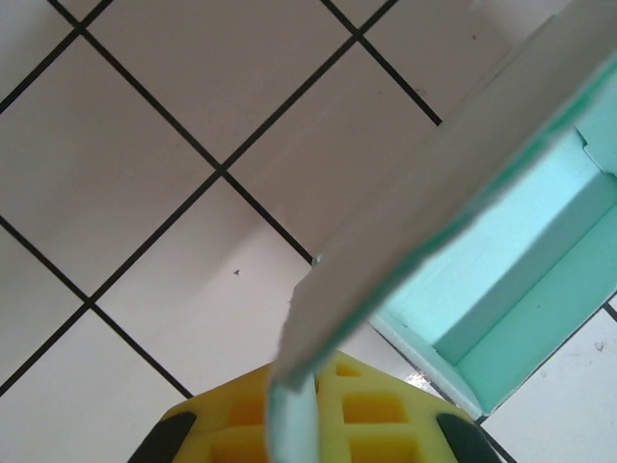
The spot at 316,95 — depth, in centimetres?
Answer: About 19.8 cm
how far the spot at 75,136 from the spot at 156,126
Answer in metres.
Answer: About 0.042 m
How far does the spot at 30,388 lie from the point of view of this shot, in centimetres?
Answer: About 20.4 cm
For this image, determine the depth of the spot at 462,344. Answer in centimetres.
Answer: About 21.0 cm
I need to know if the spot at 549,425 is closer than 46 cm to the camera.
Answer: Yep
